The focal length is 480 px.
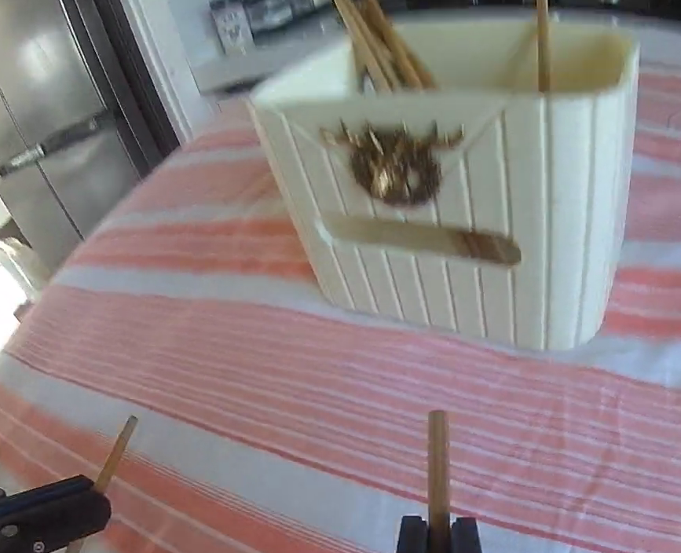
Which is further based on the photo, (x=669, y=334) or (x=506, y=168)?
(x=669, y=334)

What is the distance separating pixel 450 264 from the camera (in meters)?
0.205

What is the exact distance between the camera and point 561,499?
15.5 centimetres

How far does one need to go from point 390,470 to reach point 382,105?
0.144 m

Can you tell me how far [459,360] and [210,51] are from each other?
2.700 feet

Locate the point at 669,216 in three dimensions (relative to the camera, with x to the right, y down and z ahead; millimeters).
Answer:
(204, -51, 257)

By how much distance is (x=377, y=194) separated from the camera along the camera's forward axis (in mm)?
197

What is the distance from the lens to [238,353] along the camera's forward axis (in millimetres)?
271

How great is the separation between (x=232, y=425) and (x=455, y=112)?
0.177 metres

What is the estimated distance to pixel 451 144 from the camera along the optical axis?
0.164 m

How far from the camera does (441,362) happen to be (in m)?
0.223

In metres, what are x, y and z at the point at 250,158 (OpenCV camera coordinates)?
(-0.093, -0.123, 0.482)

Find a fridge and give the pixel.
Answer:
(12, 95)

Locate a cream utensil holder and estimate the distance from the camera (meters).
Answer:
(460,228), 0.189 meters

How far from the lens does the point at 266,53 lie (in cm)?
72.8

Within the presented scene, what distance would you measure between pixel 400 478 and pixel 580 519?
75mm

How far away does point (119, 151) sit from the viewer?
930 millimetres

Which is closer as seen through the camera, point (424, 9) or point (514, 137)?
point (514, 137)

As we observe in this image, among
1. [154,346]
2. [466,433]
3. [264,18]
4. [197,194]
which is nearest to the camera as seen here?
[466,433]
